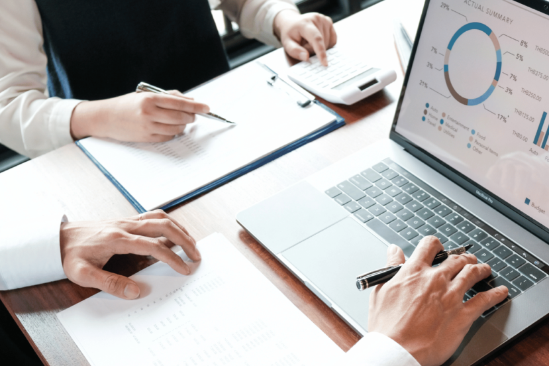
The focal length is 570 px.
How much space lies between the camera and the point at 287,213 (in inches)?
36.2

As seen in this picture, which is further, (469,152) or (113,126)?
(113,126)

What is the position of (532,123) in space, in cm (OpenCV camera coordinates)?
(36, -8, 80)

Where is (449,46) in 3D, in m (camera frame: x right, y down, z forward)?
(0.27, -0.21, 0.89)

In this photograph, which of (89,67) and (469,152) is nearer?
(469,152)

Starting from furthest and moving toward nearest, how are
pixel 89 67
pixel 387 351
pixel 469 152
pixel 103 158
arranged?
pixel 89 67 → pixel 103 158 → pixel 469 152 → pixel 387 351

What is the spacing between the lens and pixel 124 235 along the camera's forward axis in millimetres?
854

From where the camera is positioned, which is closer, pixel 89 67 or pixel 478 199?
pixel 478 199

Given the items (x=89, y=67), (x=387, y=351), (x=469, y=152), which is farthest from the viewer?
(x=89, y=67)

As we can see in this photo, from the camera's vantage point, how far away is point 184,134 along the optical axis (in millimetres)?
1139

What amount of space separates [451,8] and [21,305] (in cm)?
79

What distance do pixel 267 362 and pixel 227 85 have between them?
71 centimetres

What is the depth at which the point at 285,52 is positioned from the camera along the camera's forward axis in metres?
1.36

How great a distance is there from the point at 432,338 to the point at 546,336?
0.16 m

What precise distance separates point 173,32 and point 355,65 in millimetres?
545

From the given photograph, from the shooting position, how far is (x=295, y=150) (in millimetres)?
1073

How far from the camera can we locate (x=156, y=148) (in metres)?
1.11

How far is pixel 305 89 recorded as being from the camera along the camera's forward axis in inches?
48.4

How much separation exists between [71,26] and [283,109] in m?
0.58

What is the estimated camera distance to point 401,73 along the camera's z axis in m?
1.24

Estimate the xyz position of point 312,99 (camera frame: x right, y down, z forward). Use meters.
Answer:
(0.08, -0.17, 1.19)

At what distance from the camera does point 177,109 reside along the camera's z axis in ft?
3.63

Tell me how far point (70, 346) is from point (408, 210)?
54cm
